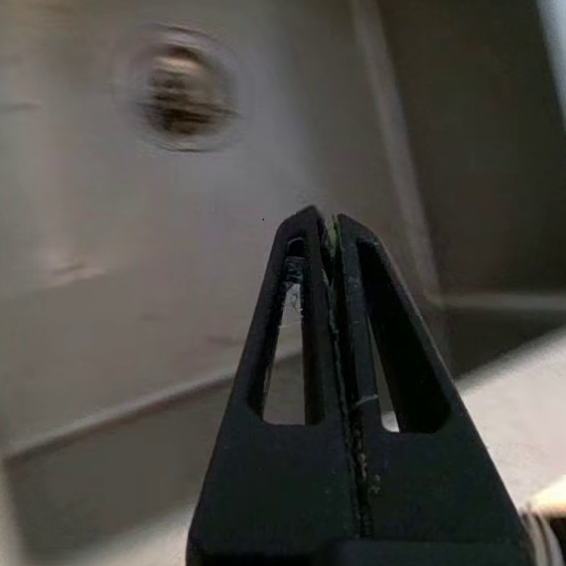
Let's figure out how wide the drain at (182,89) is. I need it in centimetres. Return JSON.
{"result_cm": 10}
